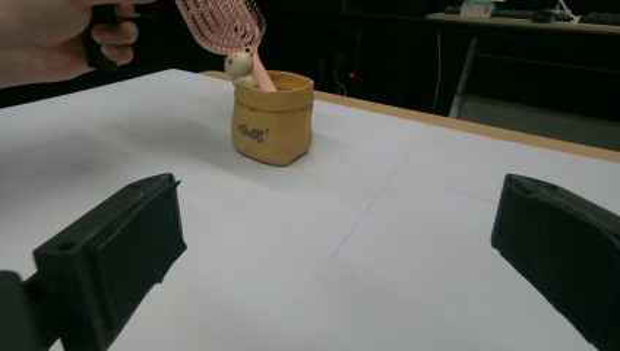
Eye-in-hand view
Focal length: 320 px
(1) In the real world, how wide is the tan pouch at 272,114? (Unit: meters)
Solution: 0.076 meters.
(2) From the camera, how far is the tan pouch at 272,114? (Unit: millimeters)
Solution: 290 millimeters.
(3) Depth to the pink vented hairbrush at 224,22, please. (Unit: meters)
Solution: 0.310 meters.
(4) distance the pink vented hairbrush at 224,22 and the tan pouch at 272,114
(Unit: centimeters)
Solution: 10.9 centimeters.
